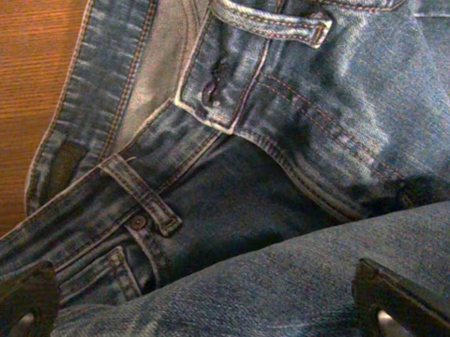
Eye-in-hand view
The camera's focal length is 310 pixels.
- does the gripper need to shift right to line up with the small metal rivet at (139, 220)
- Nope
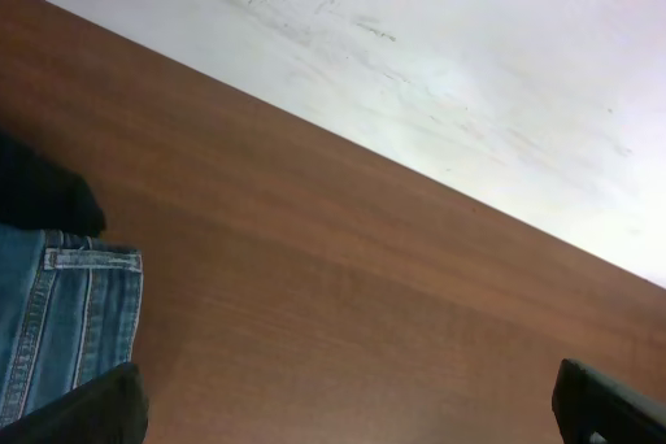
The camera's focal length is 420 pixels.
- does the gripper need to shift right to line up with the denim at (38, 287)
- Nope
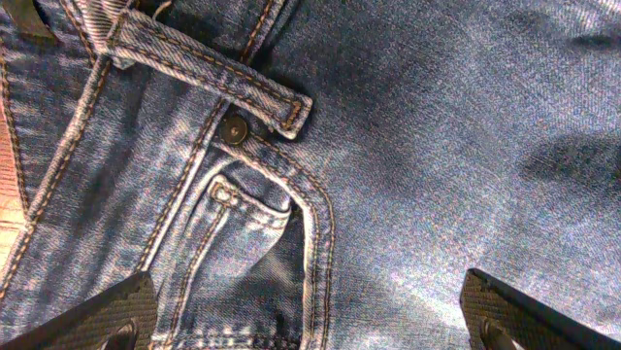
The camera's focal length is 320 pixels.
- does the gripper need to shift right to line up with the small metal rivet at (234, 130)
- Nope
